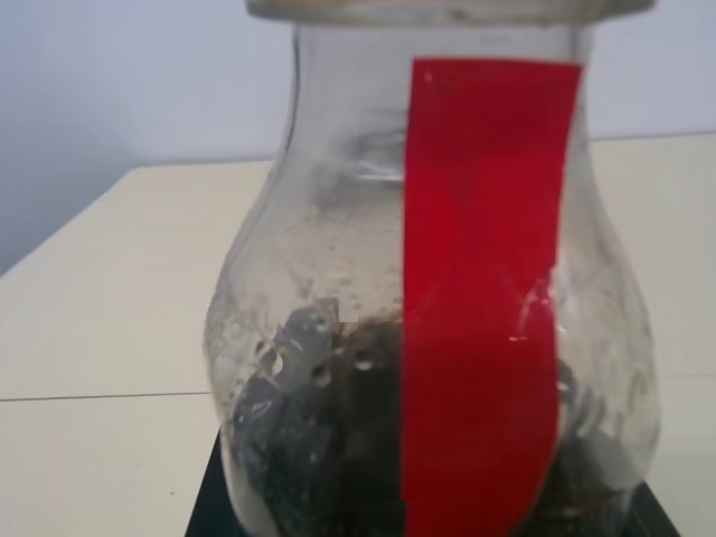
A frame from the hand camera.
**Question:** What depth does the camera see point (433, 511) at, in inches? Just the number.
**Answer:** 2.5

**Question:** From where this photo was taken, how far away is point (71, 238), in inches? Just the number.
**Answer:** 16.0

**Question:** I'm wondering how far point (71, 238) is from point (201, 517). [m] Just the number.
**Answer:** 0.425

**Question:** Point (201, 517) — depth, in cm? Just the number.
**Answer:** 6.2

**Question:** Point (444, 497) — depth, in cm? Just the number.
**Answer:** 6.6

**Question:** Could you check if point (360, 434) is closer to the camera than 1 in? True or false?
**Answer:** false

